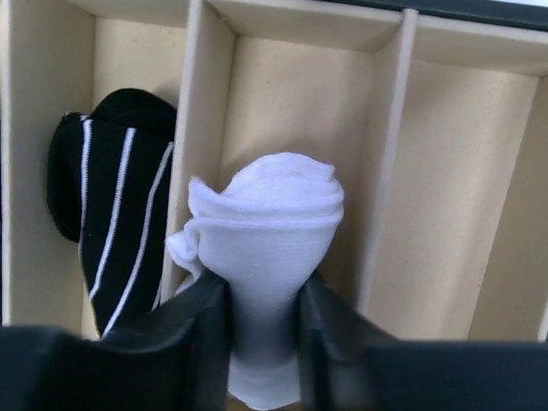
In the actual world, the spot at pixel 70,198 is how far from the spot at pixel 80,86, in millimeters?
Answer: about 45mm
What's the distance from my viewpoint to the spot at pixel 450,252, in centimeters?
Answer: about 15.7cm
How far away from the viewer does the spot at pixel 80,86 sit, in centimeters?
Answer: about 15.6cm
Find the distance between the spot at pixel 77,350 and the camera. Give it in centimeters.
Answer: about 4.1cm
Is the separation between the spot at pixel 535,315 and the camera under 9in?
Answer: yes
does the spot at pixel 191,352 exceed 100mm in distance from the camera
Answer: no
